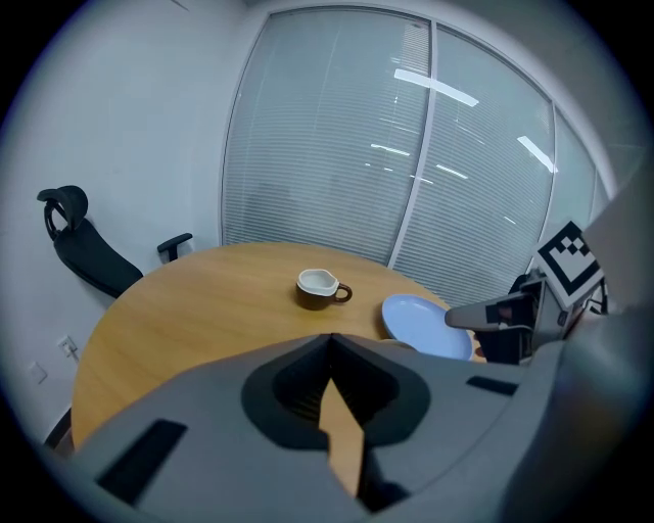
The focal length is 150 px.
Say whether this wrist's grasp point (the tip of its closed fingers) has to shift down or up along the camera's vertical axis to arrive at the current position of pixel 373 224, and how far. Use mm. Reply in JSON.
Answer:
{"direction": "up", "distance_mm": 245}

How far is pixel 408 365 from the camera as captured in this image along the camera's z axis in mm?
61

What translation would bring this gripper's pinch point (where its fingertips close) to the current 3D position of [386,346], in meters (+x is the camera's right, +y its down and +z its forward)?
(0.028, -0.002, -0.027)

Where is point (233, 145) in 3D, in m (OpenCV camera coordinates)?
(-0.547, -0.684, 0.694)

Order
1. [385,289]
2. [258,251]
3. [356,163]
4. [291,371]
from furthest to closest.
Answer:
[356,163] → [258,251] → [385,289] → [291,371]

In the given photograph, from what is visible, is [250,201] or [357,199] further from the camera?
[250,201]

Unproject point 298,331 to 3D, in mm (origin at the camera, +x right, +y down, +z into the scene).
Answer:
(-54, 136, 282)

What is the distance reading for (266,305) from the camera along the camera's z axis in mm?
327

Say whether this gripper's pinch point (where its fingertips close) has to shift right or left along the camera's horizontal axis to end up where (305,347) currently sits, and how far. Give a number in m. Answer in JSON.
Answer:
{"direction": "left", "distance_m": 0.021}

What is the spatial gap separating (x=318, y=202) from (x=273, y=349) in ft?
2.512

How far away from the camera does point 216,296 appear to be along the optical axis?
0.310 meters

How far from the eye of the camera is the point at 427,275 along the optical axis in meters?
0.789

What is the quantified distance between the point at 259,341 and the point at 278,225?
707 mm

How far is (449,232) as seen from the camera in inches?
26.82

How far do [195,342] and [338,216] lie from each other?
73.9cm

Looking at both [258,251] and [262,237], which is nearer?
[258,251]

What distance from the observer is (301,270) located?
1.680 ft

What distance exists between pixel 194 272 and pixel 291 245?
42.8 centimetres

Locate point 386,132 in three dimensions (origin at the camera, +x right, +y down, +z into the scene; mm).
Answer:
(283, -613, 573)

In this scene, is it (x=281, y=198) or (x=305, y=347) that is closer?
(x=305, y=347)

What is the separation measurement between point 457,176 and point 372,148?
449 millimetres

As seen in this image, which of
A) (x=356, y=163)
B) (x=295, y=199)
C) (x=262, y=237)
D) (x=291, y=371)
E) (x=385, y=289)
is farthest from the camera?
(x=262, y=237)

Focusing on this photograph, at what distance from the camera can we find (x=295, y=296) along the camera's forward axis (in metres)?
0.380

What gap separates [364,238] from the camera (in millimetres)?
788

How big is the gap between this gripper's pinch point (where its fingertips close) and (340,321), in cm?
23.6

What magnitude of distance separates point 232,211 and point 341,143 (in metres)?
0.743

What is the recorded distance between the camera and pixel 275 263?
20.69 inches
